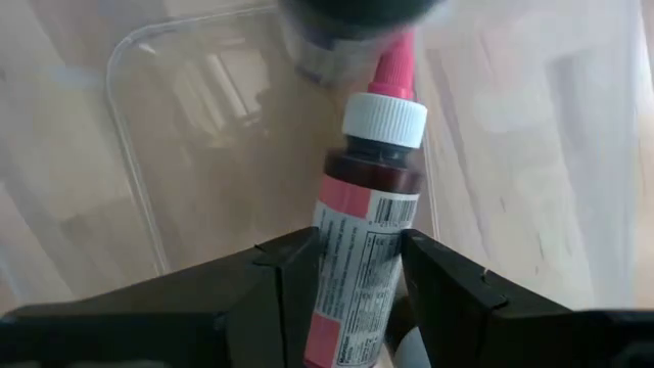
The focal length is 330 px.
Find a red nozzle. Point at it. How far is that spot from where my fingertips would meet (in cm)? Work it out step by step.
Where the fingertips would meet: at (366, 241), depth ≈ 10.9 cm
Red nozzle: at (391, 83), depth ≈ 9.9 cm
Forward = object depth − fingertip depth = 9.9 − 10.9 = -1.0 cm
Right of the fingertips ≈ 0.7 cm
Down from the fingertips ≈ -4.9 cm
Distance = √(forward² + right² + down²) = √((-1.0)² + 0.7² + (-4.9)²) = 5.0 cm
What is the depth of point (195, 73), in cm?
12.5
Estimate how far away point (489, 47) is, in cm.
13.2
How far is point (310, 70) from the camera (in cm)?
12.8
